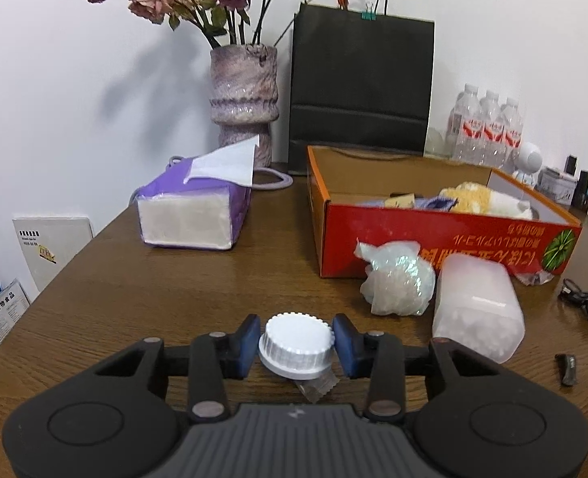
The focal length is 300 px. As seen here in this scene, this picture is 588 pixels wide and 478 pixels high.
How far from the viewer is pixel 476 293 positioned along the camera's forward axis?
0.175 metres

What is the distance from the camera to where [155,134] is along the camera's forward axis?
0.625 m

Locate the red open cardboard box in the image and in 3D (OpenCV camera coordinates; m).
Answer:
(441,234), at (0.125, -0.004, 0.235)

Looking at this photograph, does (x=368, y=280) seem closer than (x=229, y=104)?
Yes

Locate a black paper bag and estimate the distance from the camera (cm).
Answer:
[360, 89], 47.6 cm

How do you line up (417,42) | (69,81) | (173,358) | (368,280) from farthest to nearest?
1. (69,81)
2. (417,42)
3. (368,280)
4. (173,358)

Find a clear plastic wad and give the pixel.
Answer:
[398, 279]

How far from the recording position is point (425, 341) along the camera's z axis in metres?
0.195

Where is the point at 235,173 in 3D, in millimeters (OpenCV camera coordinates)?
(-59, -66, 298)

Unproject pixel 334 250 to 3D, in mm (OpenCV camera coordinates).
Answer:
(33, 9, 243)

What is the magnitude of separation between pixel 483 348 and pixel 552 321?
12.2 centimetres

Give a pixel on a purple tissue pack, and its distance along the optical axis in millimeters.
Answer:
[194,210], 274 millimeters

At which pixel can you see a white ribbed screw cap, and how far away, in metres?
[296, 349], 0.121 metres

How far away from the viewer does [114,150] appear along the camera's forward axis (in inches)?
25.17

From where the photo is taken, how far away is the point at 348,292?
0.806 feet

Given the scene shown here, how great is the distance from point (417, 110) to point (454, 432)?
0.546 m

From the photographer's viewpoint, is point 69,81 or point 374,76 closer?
point 374,76

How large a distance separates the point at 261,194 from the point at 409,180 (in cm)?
23.1

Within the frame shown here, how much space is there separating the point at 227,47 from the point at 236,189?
0.323 metres

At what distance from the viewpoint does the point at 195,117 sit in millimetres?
608

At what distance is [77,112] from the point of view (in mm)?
585

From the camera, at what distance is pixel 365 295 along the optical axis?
0.700 feet
